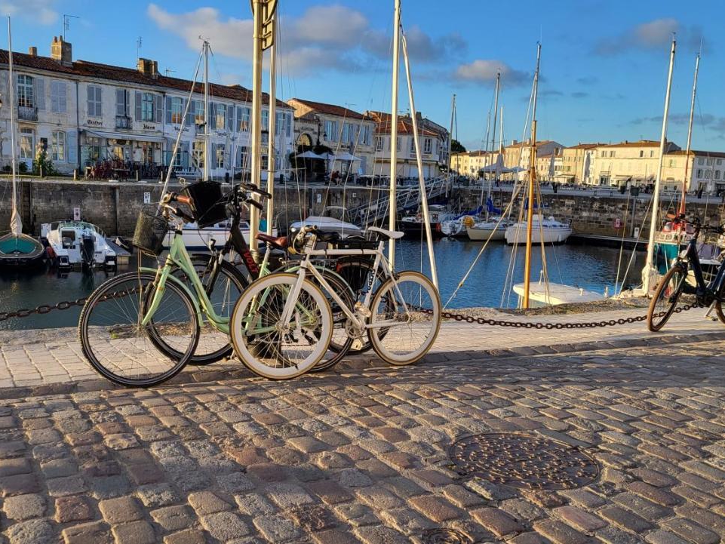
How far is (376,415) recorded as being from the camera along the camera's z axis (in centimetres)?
437

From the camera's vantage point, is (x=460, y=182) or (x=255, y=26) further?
(x=460, y=182)

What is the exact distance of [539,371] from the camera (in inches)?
227

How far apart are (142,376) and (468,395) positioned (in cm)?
236

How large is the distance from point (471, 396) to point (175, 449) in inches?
86.7

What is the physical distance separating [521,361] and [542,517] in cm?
319

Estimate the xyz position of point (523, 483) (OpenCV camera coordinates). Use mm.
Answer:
(827, 1087, 3433)

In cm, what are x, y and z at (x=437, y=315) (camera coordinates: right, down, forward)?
(66, 39, 591)

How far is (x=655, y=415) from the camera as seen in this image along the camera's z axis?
15.3 ft

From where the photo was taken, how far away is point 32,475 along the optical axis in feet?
10.6

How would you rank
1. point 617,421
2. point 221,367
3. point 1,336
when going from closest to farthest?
point 617,421
point 221,367
point 1,336

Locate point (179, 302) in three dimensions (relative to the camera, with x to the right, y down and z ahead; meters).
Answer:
(-1.35, 0.23, 4.94)

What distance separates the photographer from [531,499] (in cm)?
326

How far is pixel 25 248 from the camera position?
29.3 metres

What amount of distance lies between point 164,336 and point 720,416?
4158mm

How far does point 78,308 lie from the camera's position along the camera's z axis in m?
21.8

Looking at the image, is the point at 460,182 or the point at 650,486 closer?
the point at 650,486

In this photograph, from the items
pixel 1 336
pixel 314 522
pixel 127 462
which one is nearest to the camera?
pixel 314 522

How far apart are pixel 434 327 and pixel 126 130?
46.4m

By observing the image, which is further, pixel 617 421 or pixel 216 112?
pixel 216 112

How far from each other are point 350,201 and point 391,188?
38.4 metres

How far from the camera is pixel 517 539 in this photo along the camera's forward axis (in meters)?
2.85

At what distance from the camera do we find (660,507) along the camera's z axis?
3.22m
